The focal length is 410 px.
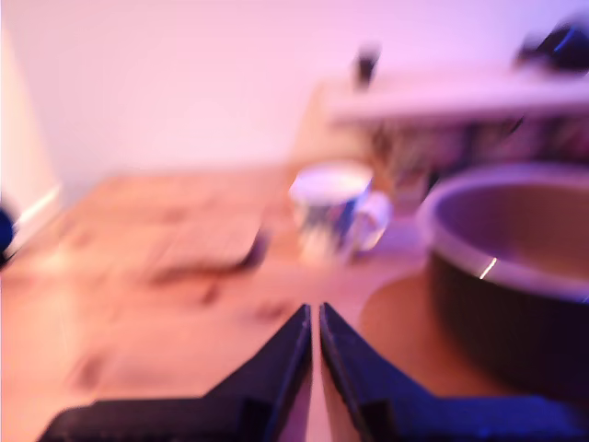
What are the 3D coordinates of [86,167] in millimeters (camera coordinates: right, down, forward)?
(-411, -118, 791)

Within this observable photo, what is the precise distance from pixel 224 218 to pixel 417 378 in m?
0.361

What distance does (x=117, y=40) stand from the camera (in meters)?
0.693

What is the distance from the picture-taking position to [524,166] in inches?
21.28

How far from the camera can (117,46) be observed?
27.48 inches

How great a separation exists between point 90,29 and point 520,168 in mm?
693

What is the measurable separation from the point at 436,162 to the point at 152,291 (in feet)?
1.236

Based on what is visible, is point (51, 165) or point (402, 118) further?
point (51, 165)

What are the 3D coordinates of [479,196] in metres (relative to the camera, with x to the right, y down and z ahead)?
(0.156, -0.029, 0.372)

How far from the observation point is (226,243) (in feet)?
1.574

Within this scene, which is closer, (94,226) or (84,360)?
(84,360)

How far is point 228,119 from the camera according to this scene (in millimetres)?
752

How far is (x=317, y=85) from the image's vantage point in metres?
0.727

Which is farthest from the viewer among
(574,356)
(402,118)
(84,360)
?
(402,118)

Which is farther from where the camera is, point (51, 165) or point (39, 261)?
point (51, 165)

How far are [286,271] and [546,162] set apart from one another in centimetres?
36.6

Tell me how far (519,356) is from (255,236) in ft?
0.999

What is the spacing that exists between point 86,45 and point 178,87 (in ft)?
0.520

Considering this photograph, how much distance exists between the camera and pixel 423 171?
0.542 metres

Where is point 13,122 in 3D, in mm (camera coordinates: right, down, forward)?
(-504, -185, 722)

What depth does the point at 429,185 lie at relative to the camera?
55.0 centimetres

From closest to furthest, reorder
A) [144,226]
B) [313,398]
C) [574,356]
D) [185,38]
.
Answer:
[574,356]
[313,398]
[144,226]
[185,38]

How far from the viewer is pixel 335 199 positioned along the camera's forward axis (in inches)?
16.40
